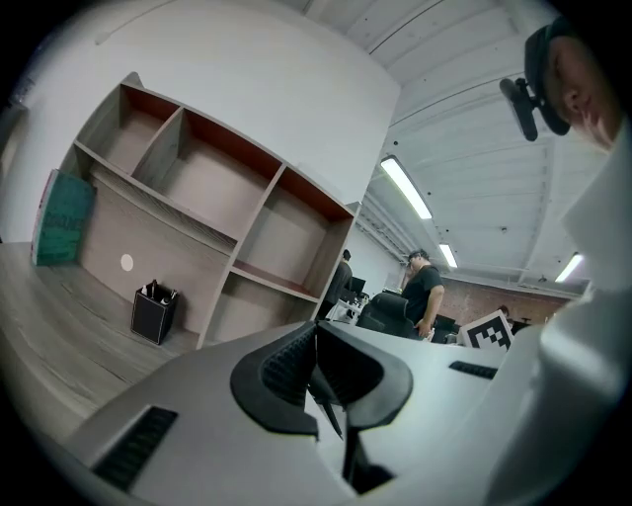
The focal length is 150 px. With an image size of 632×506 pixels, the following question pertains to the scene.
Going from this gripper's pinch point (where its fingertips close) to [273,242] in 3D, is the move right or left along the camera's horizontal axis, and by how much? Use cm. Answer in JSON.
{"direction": "left", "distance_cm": 14.3}

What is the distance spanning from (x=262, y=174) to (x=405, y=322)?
51.09 inches

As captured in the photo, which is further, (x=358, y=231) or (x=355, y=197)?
(x=358, y=231)

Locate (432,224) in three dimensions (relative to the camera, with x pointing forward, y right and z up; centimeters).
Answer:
(260.2, 240.9, 55.1)

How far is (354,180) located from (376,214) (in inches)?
105.52

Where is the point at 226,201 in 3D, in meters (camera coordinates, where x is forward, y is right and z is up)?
(0.389, -0.261, 0.148)

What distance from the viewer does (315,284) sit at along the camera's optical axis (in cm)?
45.6

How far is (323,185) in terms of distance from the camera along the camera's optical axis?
0.531 meters

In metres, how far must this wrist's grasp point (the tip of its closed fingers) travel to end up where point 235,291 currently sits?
0.406

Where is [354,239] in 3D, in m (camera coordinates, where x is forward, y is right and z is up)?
(3.974, 1.050, 0.322)

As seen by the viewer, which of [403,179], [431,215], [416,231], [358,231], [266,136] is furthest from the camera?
[358,231]

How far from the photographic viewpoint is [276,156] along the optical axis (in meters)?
0.319

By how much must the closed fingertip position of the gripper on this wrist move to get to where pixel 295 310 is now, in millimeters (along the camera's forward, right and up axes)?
(371, -74, -147)

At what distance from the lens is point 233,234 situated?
11.62 inches

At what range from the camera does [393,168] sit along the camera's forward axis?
143.5cm

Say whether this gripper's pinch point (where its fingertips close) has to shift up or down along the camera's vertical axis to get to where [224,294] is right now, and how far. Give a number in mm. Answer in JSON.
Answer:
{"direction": "down", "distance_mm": 76}

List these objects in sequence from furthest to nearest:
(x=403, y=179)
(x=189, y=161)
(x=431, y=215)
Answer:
(x=431, y=215)
(x=403, y=179)
(x=189, y=161)

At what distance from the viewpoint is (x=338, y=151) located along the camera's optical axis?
55.0cm

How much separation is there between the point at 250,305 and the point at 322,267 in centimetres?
26.5

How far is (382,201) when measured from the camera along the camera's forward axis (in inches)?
107.93

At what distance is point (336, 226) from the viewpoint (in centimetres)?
50.5

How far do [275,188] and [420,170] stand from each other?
7.396 feet

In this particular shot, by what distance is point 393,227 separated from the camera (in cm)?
324.2

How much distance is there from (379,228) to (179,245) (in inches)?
160.16

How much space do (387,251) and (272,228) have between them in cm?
490.7

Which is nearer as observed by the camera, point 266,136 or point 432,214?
point 266,136

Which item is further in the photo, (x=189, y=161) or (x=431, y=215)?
(x=431, y=215)
